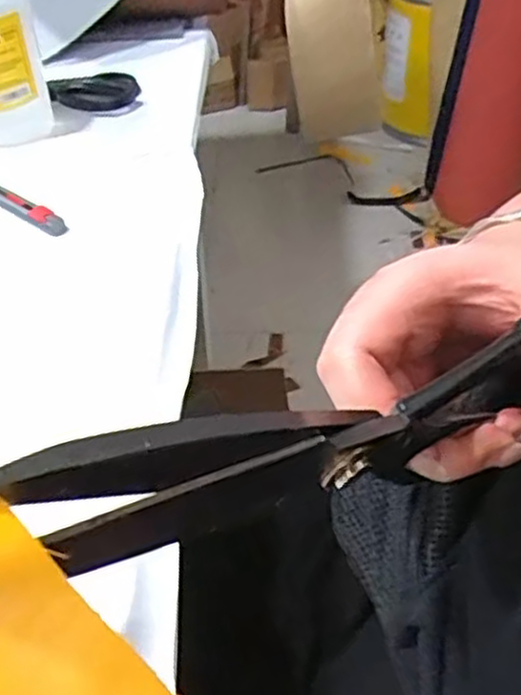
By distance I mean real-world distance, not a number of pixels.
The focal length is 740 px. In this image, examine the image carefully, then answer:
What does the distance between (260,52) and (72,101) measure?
5.501ft

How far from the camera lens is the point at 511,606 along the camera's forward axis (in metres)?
0.283

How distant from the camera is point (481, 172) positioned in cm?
179.9

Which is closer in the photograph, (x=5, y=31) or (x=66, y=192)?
(x=5, y=31)

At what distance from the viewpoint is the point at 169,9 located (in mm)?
781

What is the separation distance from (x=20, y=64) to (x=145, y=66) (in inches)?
7.08

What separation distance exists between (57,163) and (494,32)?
4.073ft

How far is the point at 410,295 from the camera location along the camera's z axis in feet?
0.878

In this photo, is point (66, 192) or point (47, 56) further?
point (47, 56)

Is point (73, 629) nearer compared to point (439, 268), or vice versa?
point (73, 629)

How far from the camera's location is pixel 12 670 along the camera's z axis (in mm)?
98

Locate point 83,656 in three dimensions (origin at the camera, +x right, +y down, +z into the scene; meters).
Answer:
(-0.026, 0.046, 0.106)

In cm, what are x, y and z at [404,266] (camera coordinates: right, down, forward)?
(5.2, -2.9, 28.1)

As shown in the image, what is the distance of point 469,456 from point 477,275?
64 mm

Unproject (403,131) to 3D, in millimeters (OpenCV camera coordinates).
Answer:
(360, -556, 1990)

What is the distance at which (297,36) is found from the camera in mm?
785

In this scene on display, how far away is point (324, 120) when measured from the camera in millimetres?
872

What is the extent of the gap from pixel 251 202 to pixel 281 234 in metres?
0.161

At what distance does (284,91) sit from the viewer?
2.320 metres

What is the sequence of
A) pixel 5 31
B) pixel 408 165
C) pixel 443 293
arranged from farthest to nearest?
pixel 408 165 > pixel 5 31 > pixel 443 293

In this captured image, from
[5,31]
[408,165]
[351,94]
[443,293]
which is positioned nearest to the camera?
[443,293]

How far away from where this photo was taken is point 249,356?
1542 millimetres

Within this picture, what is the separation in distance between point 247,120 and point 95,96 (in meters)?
1.667
